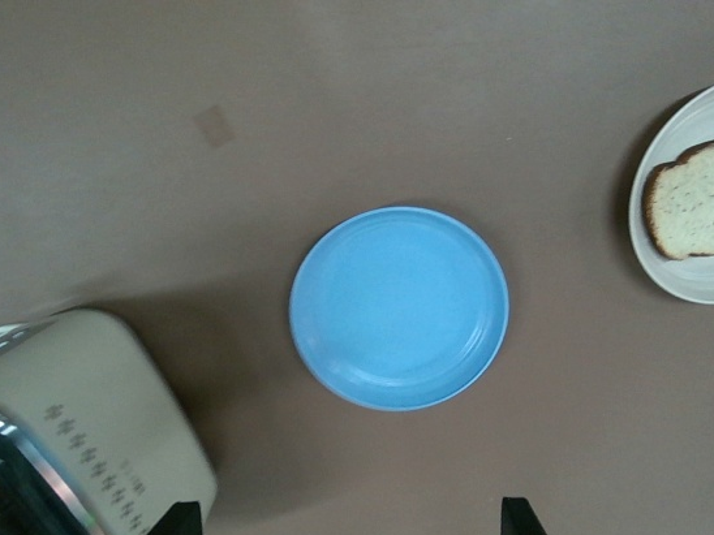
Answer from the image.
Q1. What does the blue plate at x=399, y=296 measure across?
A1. 8.0 inches

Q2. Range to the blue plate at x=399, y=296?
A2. 18.7 inches

